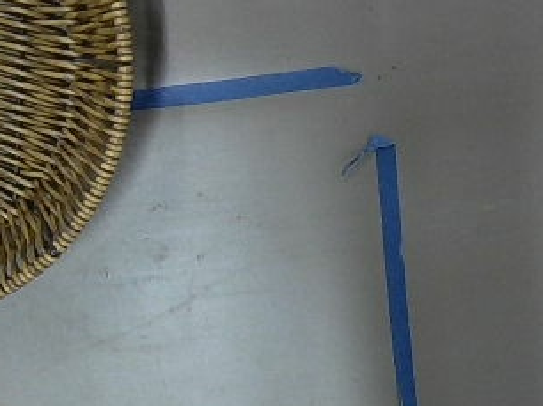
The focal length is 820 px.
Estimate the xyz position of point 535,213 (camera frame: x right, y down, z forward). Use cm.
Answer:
(13.5, 0.5, 41.4)

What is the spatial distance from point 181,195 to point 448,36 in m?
0.153

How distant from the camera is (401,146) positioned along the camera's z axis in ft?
1.348

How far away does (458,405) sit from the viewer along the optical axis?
43.5 centimetres

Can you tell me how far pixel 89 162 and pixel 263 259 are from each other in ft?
0.328

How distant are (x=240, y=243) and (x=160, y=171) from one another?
0.054m

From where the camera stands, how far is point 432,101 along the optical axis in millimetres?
406

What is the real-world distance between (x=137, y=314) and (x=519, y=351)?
204mm

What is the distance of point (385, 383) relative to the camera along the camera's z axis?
435 mm

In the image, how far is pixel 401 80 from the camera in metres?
0.405

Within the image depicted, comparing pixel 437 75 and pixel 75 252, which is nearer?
pixel 437 75

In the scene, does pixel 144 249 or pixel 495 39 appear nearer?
pixel 495 39

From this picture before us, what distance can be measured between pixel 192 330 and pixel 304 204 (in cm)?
9.0

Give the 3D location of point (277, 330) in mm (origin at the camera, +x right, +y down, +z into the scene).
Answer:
(3, 68, 432)

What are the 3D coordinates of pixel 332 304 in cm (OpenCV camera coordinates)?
(3.2, 5.3, 42.8)

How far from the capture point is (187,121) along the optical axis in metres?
0.414

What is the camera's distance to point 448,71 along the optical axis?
403 millimetres

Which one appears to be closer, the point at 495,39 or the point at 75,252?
the point at 495,39

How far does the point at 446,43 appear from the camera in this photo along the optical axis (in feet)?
1.315

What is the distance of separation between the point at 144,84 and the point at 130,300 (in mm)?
112

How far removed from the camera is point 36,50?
40.4 cm
